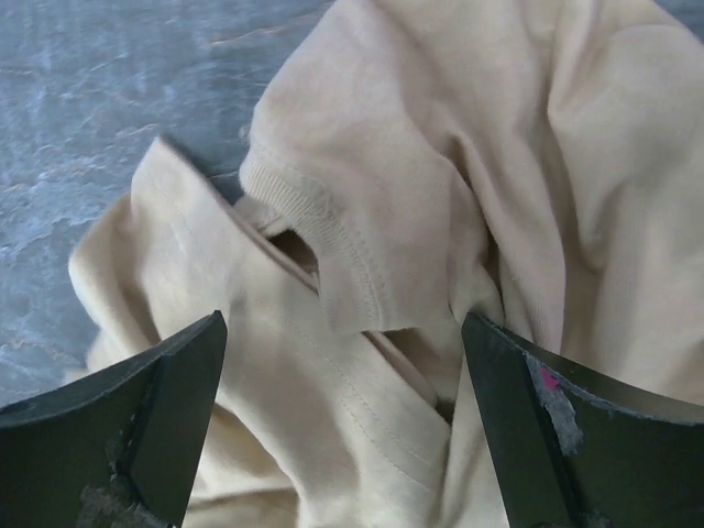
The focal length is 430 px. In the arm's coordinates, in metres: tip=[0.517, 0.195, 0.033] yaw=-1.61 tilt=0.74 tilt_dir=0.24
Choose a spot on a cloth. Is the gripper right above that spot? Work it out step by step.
Cloth: pixel (458, 156)
Going straight down, the gripper lands at: (346, 322)
Error right in the image ≈ 0.037 m
Error up in the image ≈ 0.056 m
Image right, in the arm's axes = (cos(yaw), sin(yaw)) = (cos(-1.61), sin(-1.61)) = (-0.039, -0.999)
Image up, in the arm's axes = (-sin(yaw), cos(yaw)) = (0.999, -0.039)
Move = error right · image right + error up · image up = 0.037 · (-0.039, -0.999) + 0.056 · (0.999, -0.039) = (0.055, -0.039) m
New position = tip + move = (0.517, 0.195) + (0.055, -0.039) = (0.572, 0.156) m
Length of the move = √(0.055² + (-0.039)²) = 0.067 m
Lined up (within 0.02 m)? 0.067 ≥ 0.02, so no
